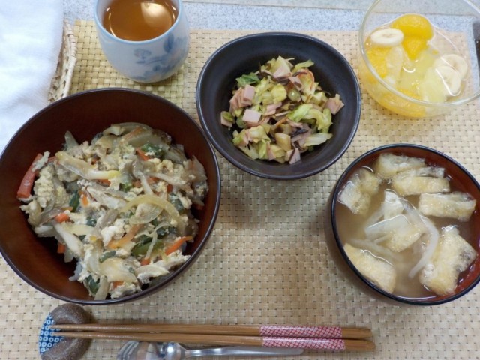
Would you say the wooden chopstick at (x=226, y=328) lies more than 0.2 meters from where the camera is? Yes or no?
Yes
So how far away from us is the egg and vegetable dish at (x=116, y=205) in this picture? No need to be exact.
0.40 meters or so.
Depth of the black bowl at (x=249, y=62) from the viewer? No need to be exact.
Estimated at 0.44 meters.
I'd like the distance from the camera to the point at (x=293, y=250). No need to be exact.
That's 0.43 meters.
